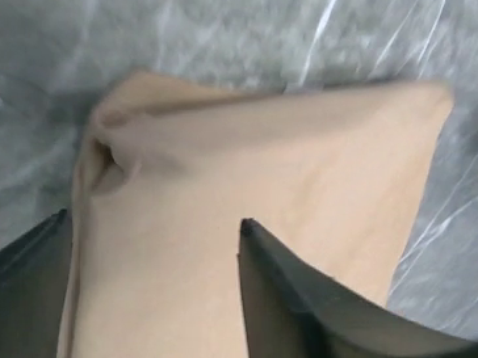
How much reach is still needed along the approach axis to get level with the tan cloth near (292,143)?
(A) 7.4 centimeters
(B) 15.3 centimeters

(A) 7.4 centimeters

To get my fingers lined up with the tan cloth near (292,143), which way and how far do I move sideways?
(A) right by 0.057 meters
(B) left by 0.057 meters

(A) right by 0.057 meters

